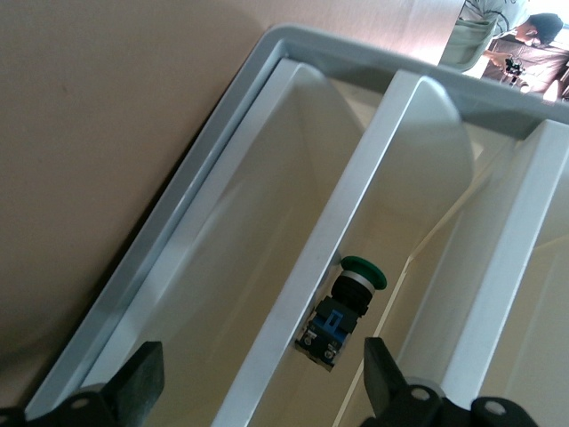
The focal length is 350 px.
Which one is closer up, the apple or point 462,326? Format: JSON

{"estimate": null}

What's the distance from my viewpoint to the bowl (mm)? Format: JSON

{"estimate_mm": null}

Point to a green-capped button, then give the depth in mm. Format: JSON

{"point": [346, 307], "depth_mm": 222}

